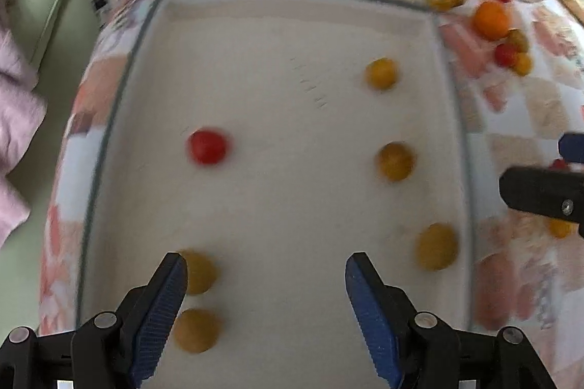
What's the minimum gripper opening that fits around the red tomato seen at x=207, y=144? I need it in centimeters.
2.3 centimeters
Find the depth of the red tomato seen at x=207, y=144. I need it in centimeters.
17.3 centimeters
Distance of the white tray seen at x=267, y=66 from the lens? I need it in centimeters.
20.9 centimeters
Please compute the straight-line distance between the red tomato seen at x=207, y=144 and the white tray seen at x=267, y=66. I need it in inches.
3.0 inches
